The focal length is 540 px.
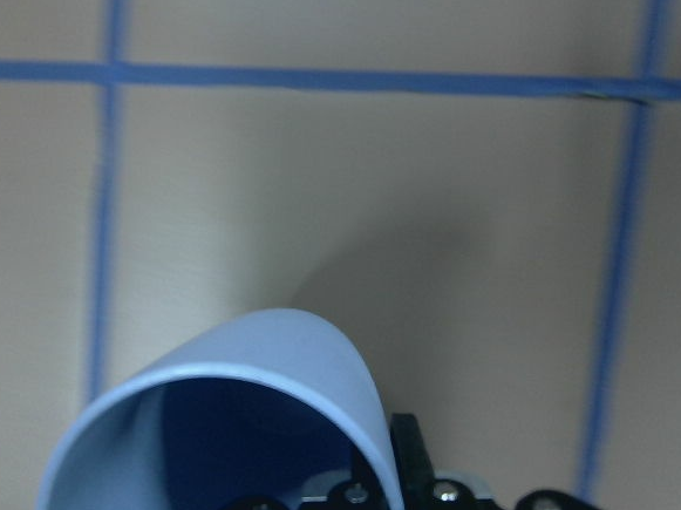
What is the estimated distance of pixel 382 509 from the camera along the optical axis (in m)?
0.110

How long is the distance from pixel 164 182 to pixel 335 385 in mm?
151

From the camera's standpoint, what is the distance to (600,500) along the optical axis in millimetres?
257

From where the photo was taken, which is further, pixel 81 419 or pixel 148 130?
pixel 148 130

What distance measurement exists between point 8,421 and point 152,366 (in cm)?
17.4

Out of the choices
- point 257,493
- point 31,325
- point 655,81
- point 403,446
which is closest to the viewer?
point 403,446

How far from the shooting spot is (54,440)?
0.268 metres

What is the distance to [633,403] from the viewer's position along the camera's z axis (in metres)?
0.253

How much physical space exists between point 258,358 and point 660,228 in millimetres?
200

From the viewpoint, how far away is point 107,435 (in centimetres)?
16.3

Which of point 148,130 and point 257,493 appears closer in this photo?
point 257,493

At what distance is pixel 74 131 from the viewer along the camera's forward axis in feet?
0.841

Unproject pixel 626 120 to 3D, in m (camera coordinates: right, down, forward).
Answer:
(0.129, -0.061, 0.244)

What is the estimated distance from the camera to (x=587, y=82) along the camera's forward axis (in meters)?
0.243

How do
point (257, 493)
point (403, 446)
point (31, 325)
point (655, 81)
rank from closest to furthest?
point (403, 446) → point (257, 493) → point (655, 81) → point (31, 325)

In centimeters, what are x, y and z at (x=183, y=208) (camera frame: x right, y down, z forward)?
(-7.4, -2.2, 25.6)

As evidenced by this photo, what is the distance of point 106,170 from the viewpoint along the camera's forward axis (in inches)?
10.12

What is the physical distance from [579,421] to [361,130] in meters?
0.170

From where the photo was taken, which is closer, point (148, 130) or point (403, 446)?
point (403, 446)

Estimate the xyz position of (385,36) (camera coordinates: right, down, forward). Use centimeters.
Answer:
(2.0, -9.9, 24.6)

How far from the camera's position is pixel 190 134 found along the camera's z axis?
0.831 feet

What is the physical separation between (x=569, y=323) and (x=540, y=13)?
14.1cm

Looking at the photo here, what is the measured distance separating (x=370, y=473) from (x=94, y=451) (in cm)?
8.5
